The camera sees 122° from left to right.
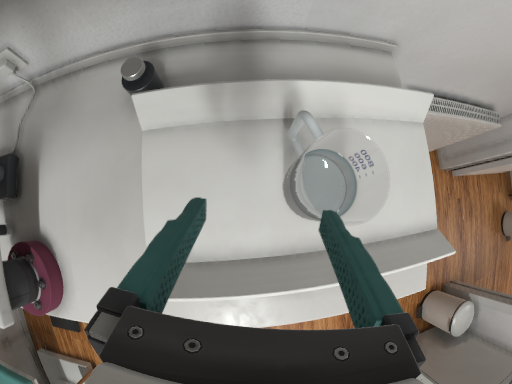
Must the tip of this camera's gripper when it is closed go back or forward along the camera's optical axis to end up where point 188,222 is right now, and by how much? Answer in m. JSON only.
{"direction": "back", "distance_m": 0.038}

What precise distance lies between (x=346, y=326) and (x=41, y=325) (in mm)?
2261

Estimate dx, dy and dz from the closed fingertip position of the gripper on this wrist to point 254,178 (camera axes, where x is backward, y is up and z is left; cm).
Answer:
(-18.8, 3.6, 0.8)

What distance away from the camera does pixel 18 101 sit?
1.328ft

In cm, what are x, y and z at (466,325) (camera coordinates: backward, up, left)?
(-95.2, -85.7, -135.1)

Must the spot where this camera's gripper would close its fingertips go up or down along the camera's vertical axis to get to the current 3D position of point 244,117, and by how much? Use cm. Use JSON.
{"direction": "up", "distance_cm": 13.0}

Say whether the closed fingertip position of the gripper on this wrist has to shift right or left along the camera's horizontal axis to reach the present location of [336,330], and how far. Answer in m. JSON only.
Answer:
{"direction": "right", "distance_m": 0.017}

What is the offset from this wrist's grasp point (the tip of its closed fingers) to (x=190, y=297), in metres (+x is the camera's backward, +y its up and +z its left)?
(-0.119, -0.121, 0.091)

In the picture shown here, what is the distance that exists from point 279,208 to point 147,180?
0.206 metres

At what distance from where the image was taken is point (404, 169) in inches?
14.72

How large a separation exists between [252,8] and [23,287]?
2.289ft

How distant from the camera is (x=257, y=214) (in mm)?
351

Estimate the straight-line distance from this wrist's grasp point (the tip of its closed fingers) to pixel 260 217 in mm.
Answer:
185

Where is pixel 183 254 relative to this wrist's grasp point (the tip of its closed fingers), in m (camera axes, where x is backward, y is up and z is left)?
(0.051, -0.016, 0.043)

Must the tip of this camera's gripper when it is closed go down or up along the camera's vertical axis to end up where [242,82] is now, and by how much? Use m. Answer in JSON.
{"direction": "up", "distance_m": 0.170}

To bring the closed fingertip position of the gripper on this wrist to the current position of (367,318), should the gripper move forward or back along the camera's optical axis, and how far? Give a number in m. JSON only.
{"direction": "back", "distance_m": 0.090}

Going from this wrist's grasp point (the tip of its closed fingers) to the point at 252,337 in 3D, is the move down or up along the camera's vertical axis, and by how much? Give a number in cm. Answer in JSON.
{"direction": "down", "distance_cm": 2.1}

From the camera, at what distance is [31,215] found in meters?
0.388

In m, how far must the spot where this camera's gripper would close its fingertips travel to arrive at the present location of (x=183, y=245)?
0.069

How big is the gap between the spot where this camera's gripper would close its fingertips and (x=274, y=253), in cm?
19.6
